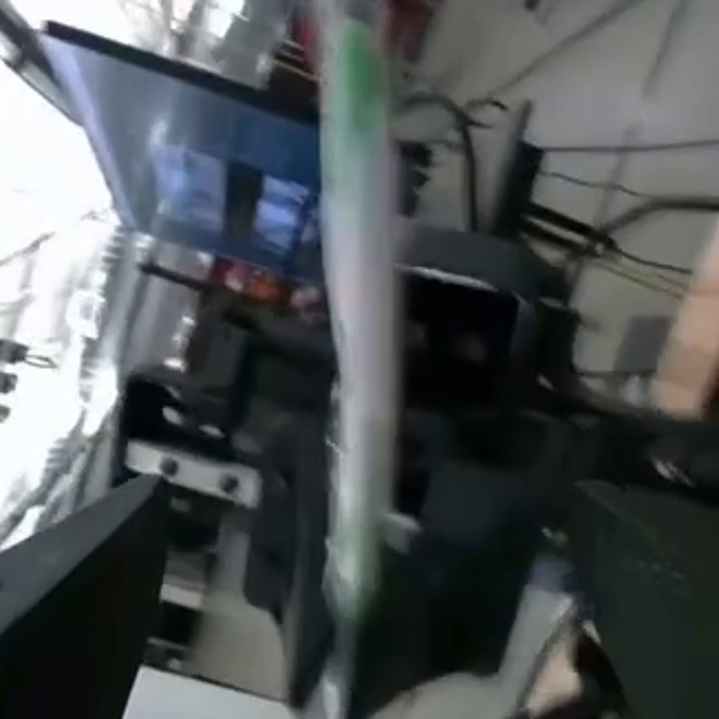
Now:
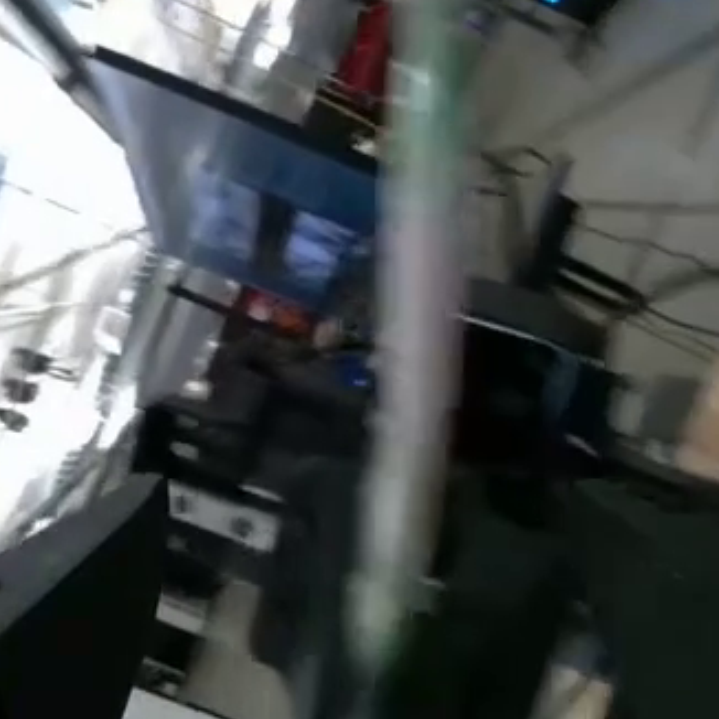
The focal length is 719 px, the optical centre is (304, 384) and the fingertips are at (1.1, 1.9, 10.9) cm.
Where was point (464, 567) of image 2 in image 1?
[433, 511]
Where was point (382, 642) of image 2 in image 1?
[356, 592]
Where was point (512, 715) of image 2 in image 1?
[494, 637]
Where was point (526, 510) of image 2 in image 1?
[497, 449]
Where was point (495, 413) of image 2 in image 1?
[458, 360]
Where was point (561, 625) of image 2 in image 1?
[536, 553]
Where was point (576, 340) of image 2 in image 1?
[536, 284]
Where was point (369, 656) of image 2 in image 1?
[345, 606]
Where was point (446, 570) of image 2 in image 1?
[419, 509]
